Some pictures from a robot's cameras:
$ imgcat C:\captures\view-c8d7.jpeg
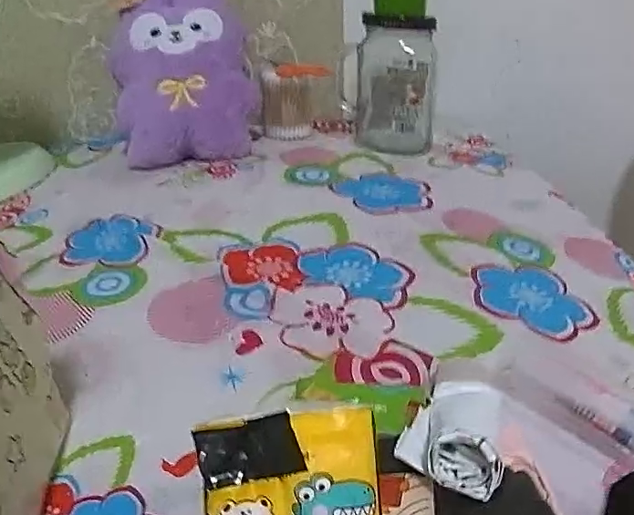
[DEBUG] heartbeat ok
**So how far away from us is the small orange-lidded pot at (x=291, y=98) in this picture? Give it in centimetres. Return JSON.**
{"result_cm": 57.1}

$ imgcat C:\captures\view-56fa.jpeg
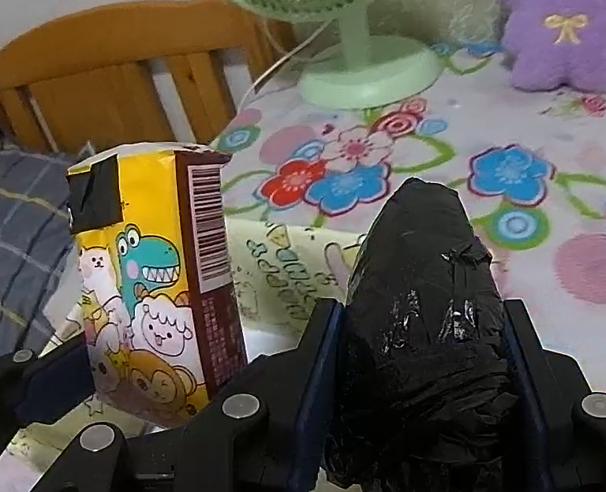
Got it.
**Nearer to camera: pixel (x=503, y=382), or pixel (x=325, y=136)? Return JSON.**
{"result": "pixel (x=503, y=382)"}

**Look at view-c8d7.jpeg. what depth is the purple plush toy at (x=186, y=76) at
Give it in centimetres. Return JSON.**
{"result_cm": 50.1}

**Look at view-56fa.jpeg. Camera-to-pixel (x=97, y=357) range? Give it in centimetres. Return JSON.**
{"result_cm": 13.9}

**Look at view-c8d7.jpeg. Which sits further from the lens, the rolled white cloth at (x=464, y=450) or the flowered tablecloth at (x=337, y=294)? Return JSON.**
{"result": "flowered tablecloth"}

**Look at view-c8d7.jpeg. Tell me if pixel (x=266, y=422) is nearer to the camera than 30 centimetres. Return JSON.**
{"result": true}

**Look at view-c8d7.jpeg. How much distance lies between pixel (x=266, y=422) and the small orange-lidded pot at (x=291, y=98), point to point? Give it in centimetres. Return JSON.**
{"result_cm": 47.3}

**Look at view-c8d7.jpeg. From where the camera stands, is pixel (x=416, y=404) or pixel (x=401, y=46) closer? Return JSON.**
{"result": "pixel (x=416, y=404)"}

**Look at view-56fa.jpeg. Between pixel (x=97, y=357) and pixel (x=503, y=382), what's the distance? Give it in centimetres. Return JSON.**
{"result_cm": 11.6}

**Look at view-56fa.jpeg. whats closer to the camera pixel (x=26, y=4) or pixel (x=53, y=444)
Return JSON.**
{"result": "pixel (x=53, y=444)"}

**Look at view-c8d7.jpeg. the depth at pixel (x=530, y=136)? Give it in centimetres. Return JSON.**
{"result_cm": 73.0}

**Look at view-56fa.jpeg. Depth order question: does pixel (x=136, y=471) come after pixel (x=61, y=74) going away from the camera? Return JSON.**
{"result": false}

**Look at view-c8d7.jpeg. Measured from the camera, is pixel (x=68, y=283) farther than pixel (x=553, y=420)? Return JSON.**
{"result": true}

